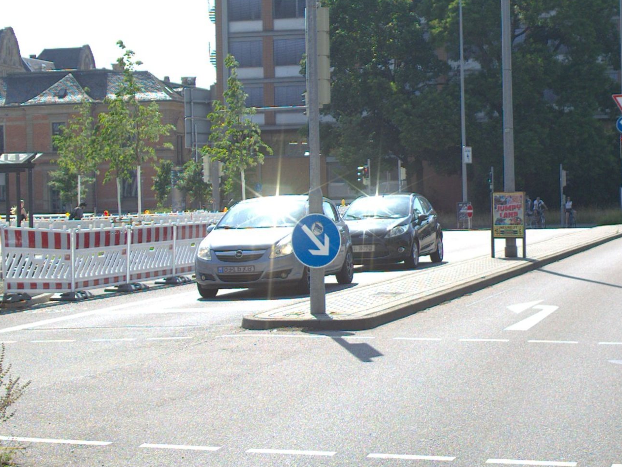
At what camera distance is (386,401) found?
1206 cm

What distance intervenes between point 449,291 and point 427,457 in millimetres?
12562

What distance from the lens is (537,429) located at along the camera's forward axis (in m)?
10.5

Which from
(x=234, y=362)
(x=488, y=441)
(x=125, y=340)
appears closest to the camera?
(x=488, y=441)

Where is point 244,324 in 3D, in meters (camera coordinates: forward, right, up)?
(19.22, -0.77, -1.04)

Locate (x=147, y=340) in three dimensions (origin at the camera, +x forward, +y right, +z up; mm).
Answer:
(17427, -1721, -1115)

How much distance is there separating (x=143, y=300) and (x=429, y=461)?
15.4m

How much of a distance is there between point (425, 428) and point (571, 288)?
14363mm

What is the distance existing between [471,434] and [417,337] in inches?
258

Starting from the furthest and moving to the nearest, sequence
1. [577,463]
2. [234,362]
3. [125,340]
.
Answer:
[125,340] > [234,362] > [577,463]

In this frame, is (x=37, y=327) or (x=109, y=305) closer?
(x=37, y=327)

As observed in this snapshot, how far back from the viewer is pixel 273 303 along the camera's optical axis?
22.4 meters

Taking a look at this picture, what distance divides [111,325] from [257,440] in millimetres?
9923

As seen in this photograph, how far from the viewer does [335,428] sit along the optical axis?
10.6 meters

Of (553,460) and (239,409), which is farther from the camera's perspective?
(239,409)

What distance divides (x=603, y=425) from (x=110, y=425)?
3241 mm

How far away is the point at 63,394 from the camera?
1246 cm

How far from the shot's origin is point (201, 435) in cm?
1038

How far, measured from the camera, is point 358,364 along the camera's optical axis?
47.7 feet

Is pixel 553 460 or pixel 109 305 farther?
pixel 109 305

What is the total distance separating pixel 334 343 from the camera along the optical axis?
16296 millimetres

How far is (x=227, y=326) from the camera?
62.8 feet

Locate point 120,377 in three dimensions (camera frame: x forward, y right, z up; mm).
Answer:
(13669, -1561, -1171)
